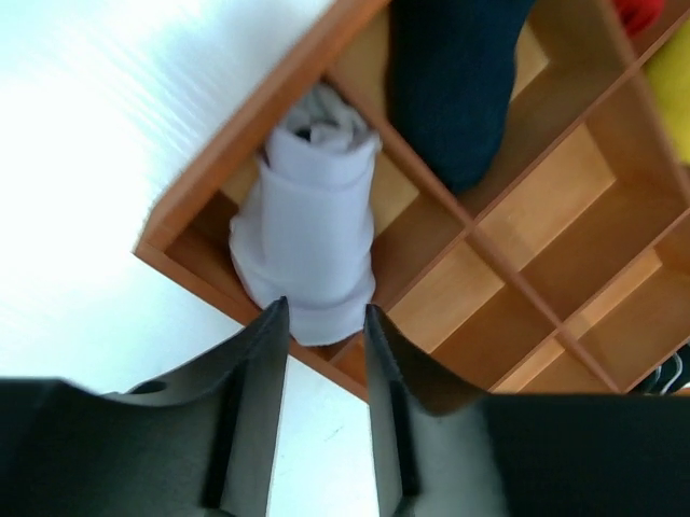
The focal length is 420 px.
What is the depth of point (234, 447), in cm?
7.8
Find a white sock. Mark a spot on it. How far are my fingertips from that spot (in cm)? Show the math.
Where the fingertips would meet: pixel (326, 311), depth ≈ 14.9 cm
White sock: pixel (303, 225), depth ≈ 14.6 cm
Forward = object depth − fingertip depth = 14.6 − 14.9 = -0.3 cm
Right of the fingertips ≈ -0.8 cm
Down from the fingertips ≈ -3.0 cm
Straight-line distance = √(forward² + right² + down²) = √((-0.3)² + (-0.8)² + (-3.0)²) = 3.1 cm
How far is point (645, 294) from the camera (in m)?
0.272
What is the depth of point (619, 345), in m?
0.264
